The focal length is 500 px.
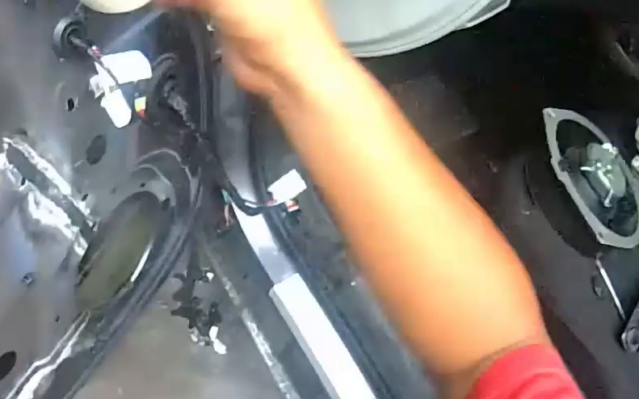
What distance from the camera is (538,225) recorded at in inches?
22.64

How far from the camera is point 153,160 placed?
0.518m

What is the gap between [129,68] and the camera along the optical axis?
316mm

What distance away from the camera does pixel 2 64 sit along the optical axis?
274mm

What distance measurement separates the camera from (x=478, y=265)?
0.322m

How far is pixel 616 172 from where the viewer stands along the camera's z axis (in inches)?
21.79

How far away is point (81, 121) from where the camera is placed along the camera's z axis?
35.6cm
